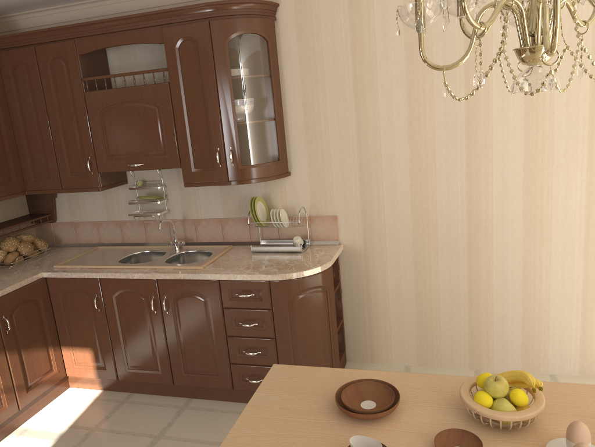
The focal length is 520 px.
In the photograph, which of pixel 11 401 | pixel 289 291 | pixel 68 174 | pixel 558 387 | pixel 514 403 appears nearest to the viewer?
pixel 514 403

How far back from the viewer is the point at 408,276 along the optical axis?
3.23 meters

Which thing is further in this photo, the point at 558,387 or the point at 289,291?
the point at 289,291

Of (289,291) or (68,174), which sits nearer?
(289,291)

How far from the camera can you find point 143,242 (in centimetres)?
372

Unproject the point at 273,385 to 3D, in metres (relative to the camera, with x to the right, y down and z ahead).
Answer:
(-0.09, 0.57, 1.82)

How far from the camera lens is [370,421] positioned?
5.14ft

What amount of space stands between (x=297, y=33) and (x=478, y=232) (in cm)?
159

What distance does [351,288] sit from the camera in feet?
11.0

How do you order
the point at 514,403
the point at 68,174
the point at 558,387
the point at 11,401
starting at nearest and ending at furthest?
the point at 514,403 < the point at 558,387 < the point at 11,401 < the point at 68,174

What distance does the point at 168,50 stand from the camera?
118 inches

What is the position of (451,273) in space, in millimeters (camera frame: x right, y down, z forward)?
(939, 304, 3150)

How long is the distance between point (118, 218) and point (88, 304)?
0.73m

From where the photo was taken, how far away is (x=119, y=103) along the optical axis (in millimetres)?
3175

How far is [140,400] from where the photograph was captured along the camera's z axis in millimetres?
3263

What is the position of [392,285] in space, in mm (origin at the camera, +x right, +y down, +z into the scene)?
(604, 393, 3276)

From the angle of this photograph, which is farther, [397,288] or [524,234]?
[397,288]

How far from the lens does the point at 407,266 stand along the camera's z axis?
322 cm

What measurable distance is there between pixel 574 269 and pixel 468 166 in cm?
84

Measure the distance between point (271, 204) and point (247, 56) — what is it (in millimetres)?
939

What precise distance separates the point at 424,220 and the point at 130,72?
1985mm

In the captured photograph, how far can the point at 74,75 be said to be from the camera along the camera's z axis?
10.5 feet

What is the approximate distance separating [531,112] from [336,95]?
1092 mm
